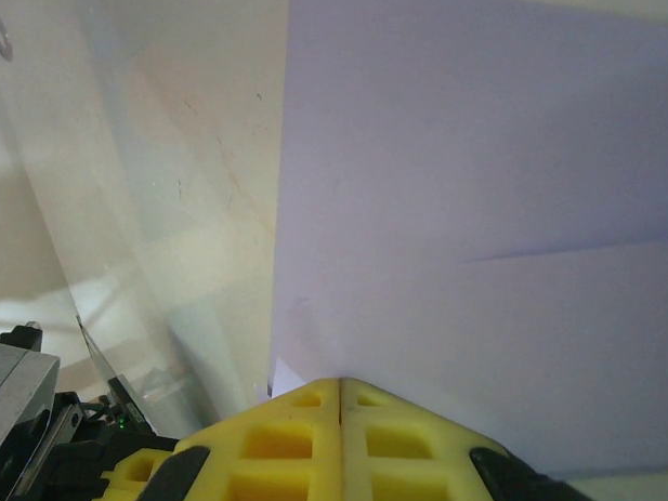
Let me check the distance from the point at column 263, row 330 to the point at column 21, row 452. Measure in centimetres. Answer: 10.6 centimetres
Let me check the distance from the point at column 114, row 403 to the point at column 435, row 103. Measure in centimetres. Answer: 58.0 centimetres
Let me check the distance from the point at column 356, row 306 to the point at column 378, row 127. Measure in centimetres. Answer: 3.5 centimetres
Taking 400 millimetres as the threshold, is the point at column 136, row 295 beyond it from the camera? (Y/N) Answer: N
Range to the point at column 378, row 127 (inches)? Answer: 2.5 inches
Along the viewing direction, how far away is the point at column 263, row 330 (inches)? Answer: 4.7 inches
